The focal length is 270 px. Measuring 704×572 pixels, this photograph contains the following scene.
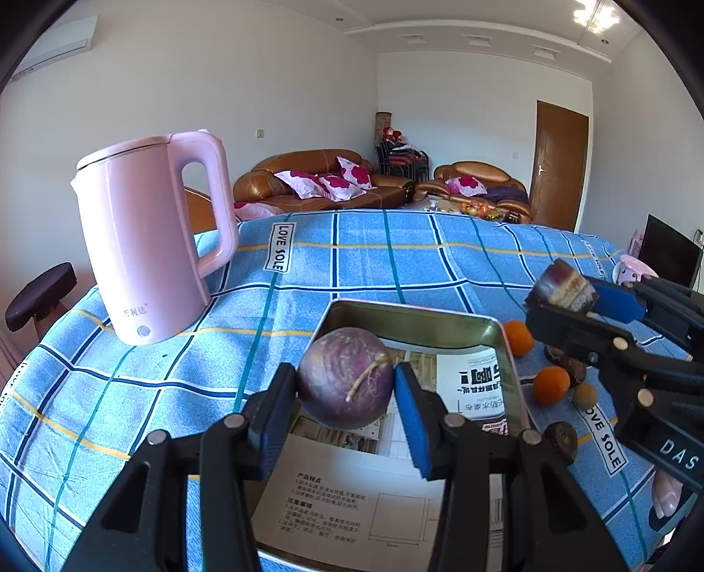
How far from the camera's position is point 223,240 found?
27.9cm

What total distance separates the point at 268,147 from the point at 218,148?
2.650 meters

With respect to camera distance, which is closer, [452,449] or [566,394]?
[452,449]

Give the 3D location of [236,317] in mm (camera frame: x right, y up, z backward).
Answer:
(-118, -18, -280)

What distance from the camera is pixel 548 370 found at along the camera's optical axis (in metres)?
0.174

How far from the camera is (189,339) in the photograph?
0.251m

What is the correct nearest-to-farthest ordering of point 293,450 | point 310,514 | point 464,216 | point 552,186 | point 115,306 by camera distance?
point 310,514 → point 293,450 → point 115,306 → point 464,216 → point 552,186

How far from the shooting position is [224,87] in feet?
5.481

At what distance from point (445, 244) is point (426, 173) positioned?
3.972 meters

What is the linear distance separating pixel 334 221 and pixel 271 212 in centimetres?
110.4

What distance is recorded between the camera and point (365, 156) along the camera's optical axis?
12.287ft

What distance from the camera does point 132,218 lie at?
19.3 centimetres

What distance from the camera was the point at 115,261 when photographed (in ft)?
0.649

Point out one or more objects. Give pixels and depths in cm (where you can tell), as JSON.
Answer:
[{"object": "small brownish fruit", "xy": [585, 396]}, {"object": "dark round fruit", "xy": [561, 441]}, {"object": "round purple fruit", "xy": [346, 377], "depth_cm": 10.3}, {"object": "pink kettle", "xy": [150, 238], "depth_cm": 21.4}, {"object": "open metal tin", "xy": [414, 319], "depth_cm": 22.7}, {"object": "blue checked cloth", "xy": [387, 264], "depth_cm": 35.6}]

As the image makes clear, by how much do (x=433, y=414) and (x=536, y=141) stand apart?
14.816 feet

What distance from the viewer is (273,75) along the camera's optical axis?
2002 millimetres

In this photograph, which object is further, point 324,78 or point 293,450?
point 324,78

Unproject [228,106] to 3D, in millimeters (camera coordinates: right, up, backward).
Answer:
(-1051, 1767, -1808)
